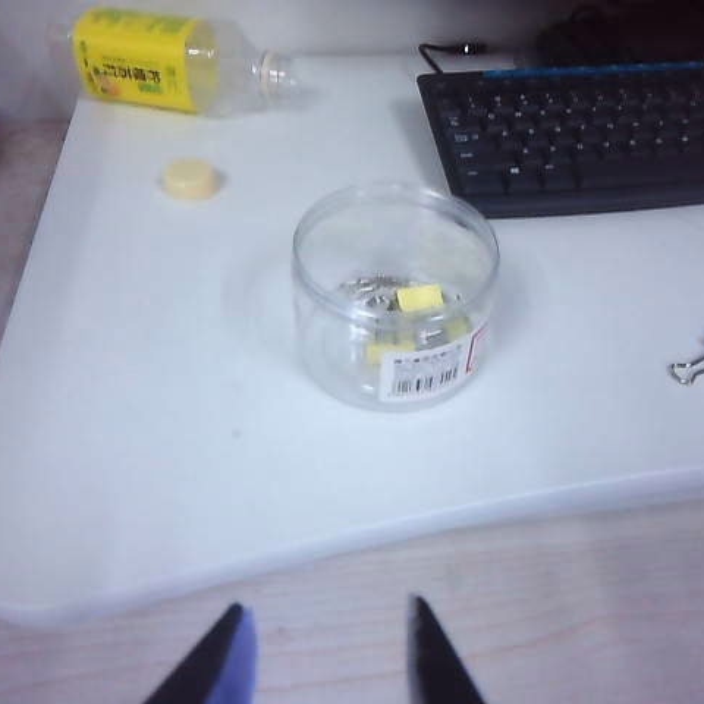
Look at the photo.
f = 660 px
Of the yellow clip seen at <408, 297> and the small beige disc, the one closer to the gripper's fingertips is the yellow clip.
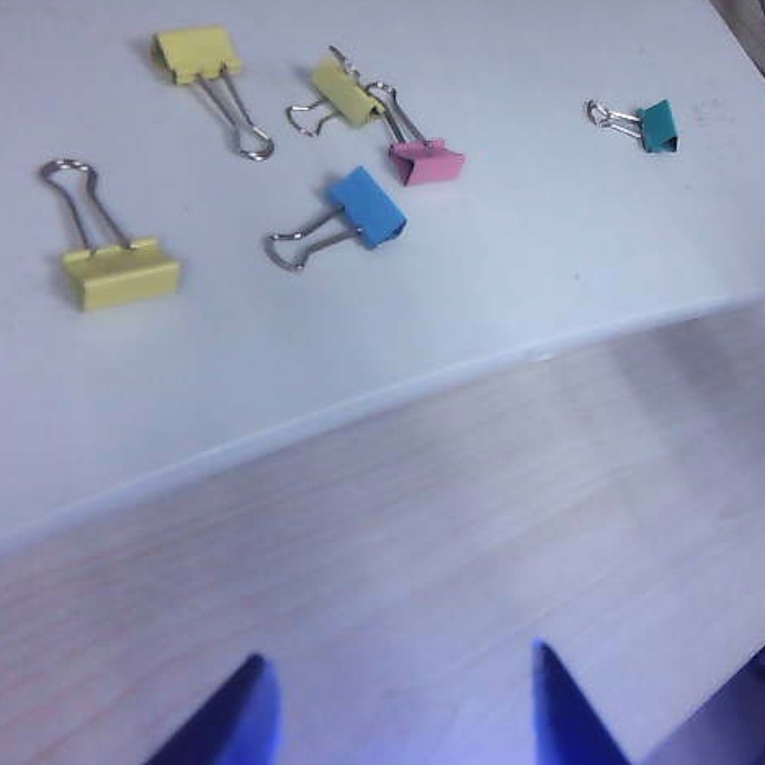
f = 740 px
Of the pink binder clip seen at <424, 161> and the blue binder clip seen at <376, 221>, the one closer to the gripper's fingertips is the blue binder clip.
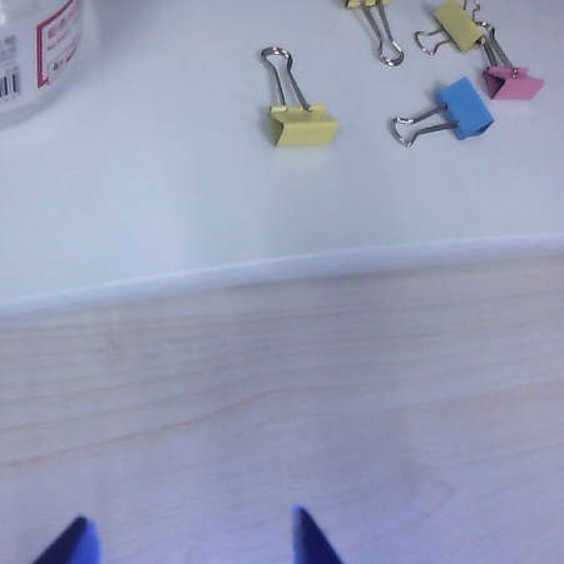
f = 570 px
Of the pink binder clip seen at <508, 82> and the yellow binder clip seen at <307, 124>, the one closer to the gripper's fingertips is the yellow binder clip.
